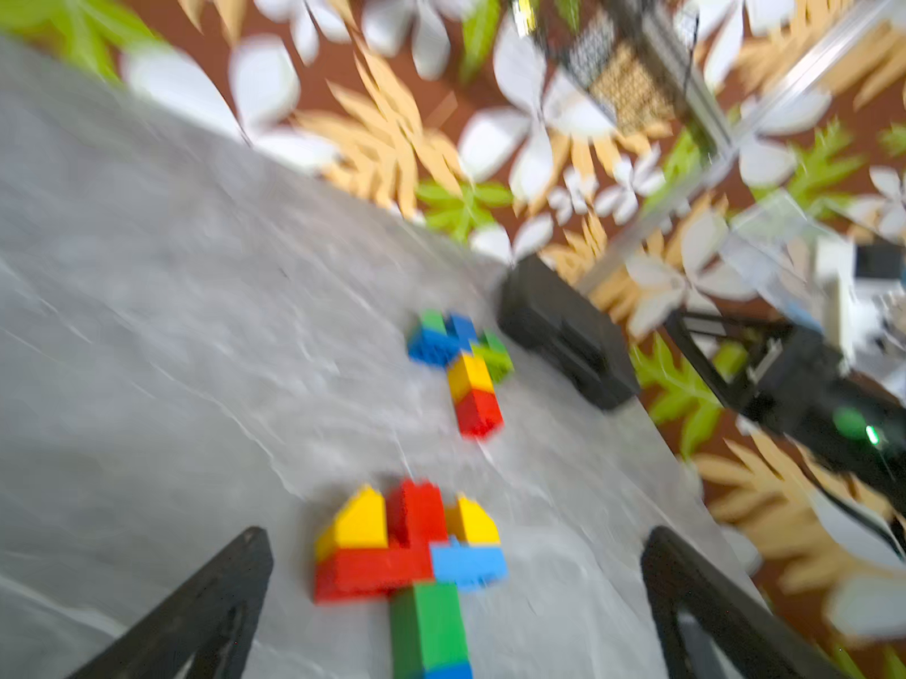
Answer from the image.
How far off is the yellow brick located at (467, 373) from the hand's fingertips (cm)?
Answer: 29.5 cm away.
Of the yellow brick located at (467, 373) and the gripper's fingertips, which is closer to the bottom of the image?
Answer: The gripper's fingertips are closer to the bottom edge than the yellow brick located at (467, 373).
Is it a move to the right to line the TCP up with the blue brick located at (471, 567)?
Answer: yes
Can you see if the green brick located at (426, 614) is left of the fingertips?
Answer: yes
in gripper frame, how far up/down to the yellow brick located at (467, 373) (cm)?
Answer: It's 12.0 cm down.
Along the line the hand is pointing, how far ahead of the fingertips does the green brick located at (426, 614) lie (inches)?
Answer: Around 2.6 in forward.
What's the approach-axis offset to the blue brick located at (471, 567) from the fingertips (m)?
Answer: The blue brick located at (471, 567): 0.097 m.
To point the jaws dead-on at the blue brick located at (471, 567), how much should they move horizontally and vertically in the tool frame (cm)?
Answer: Go 1.1 cm right and 15.2 cm down.
